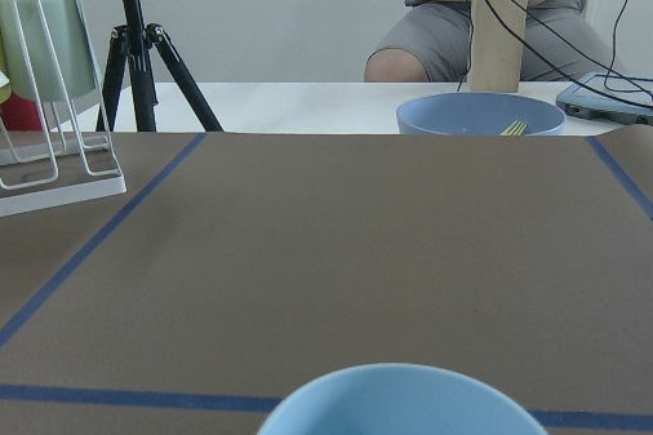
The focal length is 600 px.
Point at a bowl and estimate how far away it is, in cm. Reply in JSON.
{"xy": [483, 114], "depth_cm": 78.8}
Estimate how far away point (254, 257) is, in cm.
40.0
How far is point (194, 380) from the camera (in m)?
0.293
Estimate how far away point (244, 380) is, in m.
0.293
